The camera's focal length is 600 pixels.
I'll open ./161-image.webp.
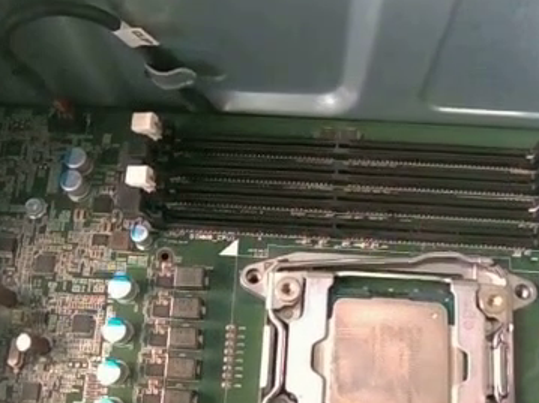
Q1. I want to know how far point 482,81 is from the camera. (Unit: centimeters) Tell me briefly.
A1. 20.2 centimeters from the camera.

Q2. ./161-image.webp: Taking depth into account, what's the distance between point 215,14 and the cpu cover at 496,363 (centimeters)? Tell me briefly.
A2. Straight line: 14.2 centimeters.

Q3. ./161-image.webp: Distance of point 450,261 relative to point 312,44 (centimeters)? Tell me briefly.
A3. I get 8.7 centimeters.

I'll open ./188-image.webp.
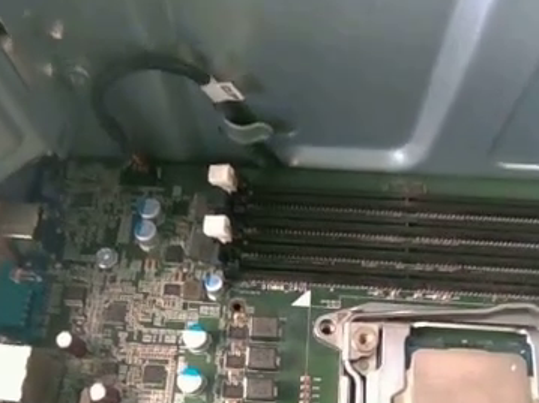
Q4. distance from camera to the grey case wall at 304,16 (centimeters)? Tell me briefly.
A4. Looks like 17.0 centimeters.

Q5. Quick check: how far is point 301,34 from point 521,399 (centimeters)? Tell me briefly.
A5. roughly 13.3 centimeters

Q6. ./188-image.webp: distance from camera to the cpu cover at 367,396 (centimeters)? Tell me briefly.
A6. Roughly 18.9 centimeters from the viewpoint.

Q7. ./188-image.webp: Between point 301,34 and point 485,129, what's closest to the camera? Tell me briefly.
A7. Point 301,34 is nearer the lens.

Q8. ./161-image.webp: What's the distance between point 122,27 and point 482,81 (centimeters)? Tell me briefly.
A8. That's roughly 11.8 centimeters.

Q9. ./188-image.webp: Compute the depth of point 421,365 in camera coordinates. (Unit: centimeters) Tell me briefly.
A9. 19.0 centimeters or so.

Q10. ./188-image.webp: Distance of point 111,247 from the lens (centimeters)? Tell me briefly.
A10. 22.1 centimeters.

